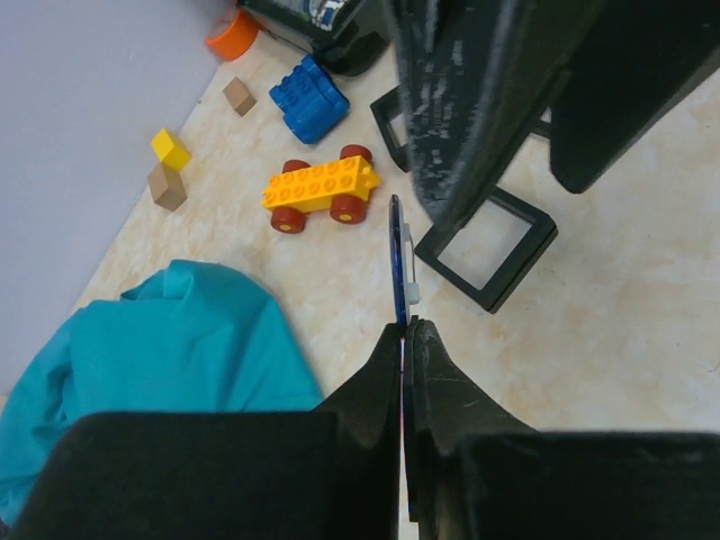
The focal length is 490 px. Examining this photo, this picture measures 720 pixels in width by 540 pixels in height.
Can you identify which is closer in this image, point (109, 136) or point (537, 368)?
point (537, 368)

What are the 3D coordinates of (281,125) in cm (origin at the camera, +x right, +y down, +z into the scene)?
(-7.9, -14.9, 51.2)

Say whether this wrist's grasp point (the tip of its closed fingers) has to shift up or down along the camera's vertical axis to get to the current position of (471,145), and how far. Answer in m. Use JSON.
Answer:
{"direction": "up", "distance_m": 0.043}

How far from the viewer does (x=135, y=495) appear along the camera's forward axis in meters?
0.03

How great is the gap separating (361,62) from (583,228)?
0.881ft

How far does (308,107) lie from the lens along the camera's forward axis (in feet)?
1.44

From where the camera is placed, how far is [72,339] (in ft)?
1.43

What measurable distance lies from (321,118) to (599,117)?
1.159 ft

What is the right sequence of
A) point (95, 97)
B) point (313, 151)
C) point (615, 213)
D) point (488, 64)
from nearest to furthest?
point (488, 64)
point (615, 213)
point (313, 151)
point (95, 97)

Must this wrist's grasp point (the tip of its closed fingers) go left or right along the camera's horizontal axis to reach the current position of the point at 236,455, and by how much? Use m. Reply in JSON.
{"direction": "left", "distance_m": 0.024}

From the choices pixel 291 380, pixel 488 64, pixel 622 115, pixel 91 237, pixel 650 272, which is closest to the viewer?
pixel 488 64

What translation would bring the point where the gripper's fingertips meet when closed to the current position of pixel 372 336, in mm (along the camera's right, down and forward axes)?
(-6, 29, 203)

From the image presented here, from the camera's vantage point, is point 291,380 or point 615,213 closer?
point 615,213

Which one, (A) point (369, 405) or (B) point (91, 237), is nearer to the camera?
(A) point (369, 405)

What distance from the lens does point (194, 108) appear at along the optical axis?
0.63 m

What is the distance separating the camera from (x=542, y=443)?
0.105ft

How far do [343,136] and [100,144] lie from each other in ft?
1.01

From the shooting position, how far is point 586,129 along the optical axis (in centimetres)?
12.4

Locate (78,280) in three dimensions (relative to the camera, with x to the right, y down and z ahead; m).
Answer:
(-0.332, 0.013, 0.612)

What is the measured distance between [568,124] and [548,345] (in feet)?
0.59

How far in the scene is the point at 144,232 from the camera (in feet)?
1.92

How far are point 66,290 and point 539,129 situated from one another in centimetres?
55.8

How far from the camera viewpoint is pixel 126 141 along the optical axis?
598 mm

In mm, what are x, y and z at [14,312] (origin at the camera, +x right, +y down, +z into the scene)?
(-381, 47, 578)

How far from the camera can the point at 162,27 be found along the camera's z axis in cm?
58.3

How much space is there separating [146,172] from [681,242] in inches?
22.97

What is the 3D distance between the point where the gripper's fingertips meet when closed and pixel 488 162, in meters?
0.07
